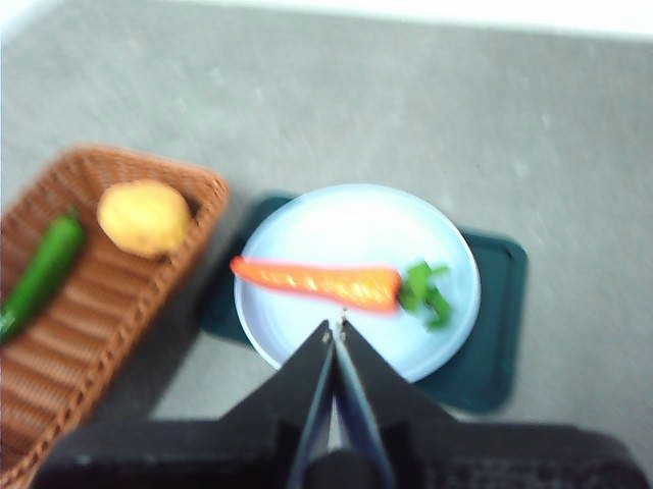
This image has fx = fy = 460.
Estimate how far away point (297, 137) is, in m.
0.553
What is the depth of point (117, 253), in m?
0.453
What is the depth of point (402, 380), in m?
0.094
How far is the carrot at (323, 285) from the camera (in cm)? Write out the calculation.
True span ≈ 12.9 cm
Opposite edges: (244, 280), (398, 290)
Span in pixels = sqrt((398 - 244)^2 + (290 - 280)^2) = 154 px
Distance from the camera = focal length * true span / span in pixels = 460 * 12.9 / 154 = 38.5 cm
